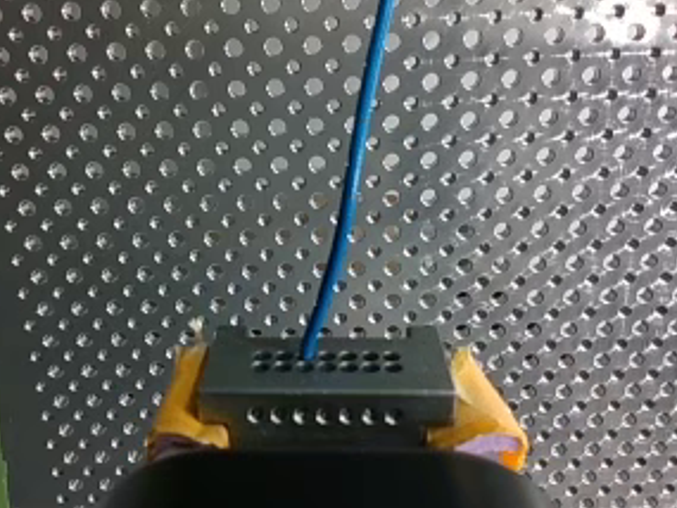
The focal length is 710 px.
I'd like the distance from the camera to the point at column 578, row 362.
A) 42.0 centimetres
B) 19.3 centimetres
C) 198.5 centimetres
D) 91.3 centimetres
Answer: A)
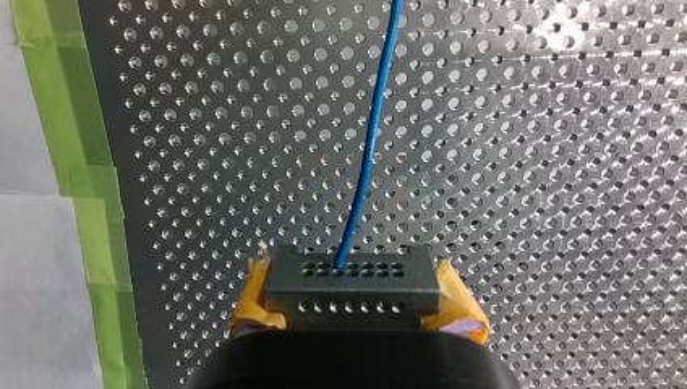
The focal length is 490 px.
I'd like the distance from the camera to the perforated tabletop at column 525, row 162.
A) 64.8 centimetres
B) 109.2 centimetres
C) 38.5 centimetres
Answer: C)
